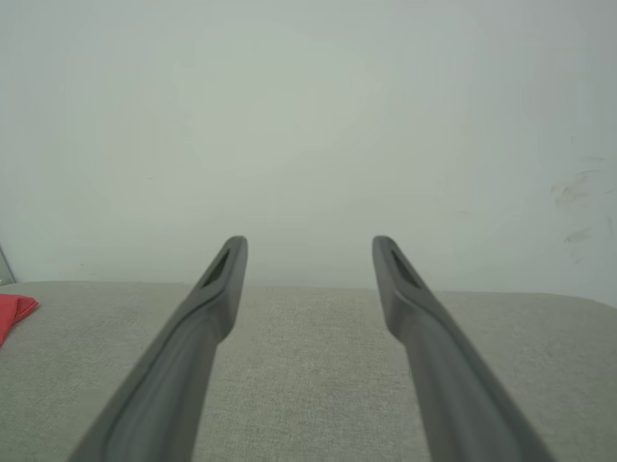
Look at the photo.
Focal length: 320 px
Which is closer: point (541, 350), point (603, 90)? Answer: Point (541, 350)
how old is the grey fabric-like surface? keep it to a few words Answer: Can't tell from a photo
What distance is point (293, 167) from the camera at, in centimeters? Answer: 62.2 centimetres
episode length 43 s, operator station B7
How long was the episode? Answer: The episode was 43 s long.
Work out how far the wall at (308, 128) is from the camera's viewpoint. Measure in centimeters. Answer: 59.2 centimetres
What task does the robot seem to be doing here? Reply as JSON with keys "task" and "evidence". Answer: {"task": "unclear", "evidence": "open, empty gripper facing a plain wall over a grey surface; no manipulation visible"}
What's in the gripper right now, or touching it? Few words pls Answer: Nothing, the jaws are empty
